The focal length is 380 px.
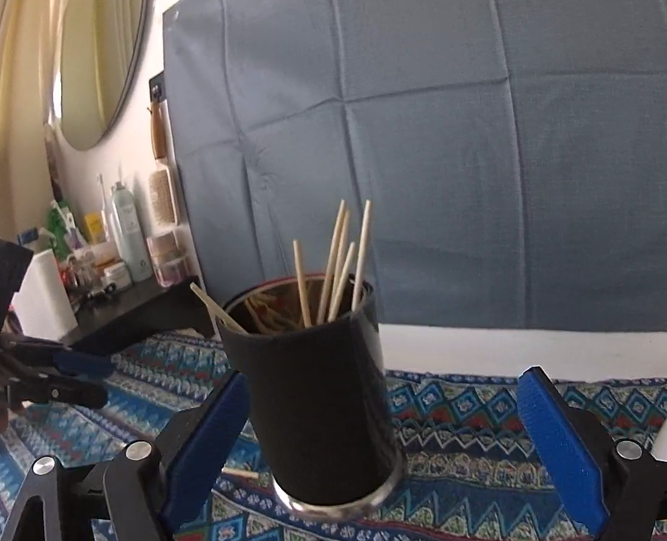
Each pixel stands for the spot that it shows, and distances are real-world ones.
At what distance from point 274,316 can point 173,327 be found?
47.5 centimetres

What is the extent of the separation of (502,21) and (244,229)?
0.490 m

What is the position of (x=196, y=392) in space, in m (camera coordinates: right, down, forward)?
(-0.181, 0.156, 0.448)

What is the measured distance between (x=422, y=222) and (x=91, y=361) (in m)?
0.398

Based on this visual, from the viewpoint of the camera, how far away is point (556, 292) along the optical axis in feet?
1.277

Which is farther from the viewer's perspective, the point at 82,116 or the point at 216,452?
the point at 82,116

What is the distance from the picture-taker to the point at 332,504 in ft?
0.796

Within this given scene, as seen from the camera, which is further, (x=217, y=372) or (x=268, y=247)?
(x=268, y=247)

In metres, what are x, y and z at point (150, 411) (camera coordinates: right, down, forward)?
(-0.235, 0.174, 0.412)

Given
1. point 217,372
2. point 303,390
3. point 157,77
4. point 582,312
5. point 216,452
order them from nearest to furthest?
point 216,452 → point 303,390 → point 582,312 → point 217,372 → point 157,77

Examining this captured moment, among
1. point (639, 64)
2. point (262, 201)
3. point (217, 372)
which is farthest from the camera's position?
point (262, 201)

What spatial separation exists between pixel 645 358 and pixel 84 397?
22.52 inches

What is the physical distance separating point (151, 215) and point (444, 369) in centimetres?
66.3

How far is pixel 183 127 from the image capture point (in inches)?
24.40

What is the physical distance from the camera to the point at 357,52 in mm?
417

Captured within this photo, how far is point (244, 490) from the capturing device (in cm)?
28.3

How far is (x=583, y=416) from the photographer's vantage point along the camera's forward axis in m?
0.074

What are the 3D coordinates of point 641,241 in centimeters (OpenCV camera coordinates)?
(33.9, -3.3, 31.4)

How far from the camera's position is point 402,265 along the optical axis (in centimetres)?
48.6

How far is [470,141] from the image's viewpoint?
386mm

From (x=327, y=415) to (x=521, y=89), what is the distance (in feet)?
1.217

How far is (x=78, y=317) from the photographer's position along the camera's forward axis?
617mm

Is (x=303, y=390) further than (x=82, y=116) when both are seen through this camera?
No
